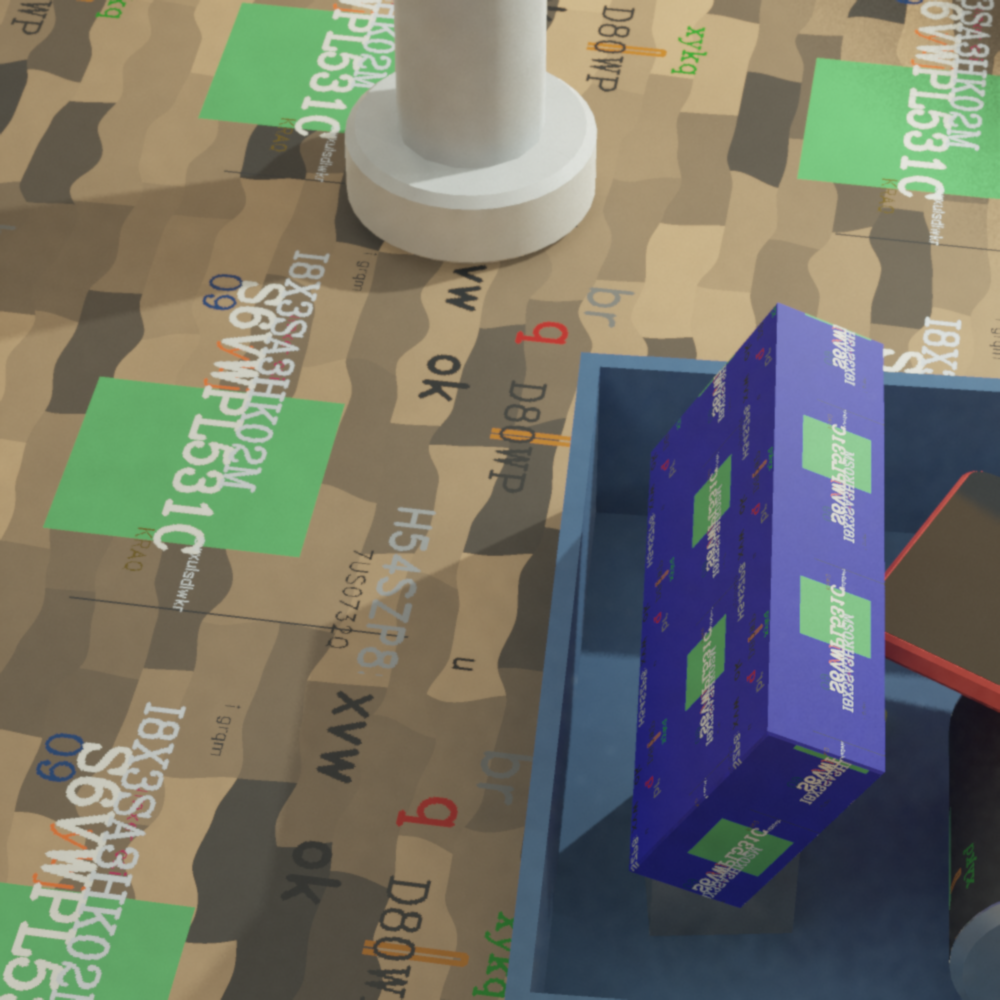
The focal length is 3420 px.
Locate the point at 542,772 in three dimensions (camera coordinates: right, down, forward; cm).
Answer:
(1.3, 8.6, 108.3)

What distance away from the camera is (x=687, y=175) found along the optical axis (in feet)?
4.69

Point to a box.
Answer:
(762, 611)

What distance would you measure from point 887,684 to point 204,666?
0.24 meters

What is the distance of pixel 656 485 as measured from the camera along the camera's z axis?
3.804 ft

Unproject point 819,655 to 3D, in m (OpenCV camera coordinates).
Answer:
(0.096, 0.047, 1.031)

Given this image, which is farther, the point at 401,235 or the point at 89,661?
the point at 401,235

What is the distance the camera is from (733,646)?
3.444 ft

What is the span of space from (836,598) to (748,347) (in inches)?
4.41

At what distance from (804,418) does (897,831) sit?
0.16m

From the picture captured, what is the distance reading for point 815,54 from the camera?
1.49 metres

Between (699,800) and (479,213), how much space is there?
0.39 metres

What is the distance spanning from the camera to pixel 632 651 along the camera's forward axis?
1.22 meters

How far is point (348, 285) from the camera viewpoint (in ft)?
4.51

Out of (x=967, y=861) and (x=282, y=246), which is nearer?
(x=967, y=861)

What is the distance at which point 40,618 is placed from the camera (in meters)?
1.24

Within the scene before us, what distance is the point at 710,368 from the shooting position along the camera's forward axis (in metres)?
1.23

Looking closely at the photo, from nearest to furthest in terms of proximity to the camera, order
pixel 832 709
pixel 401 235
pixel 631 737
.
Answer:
pixel 832 709, pixel 631 737, pixel 401 235
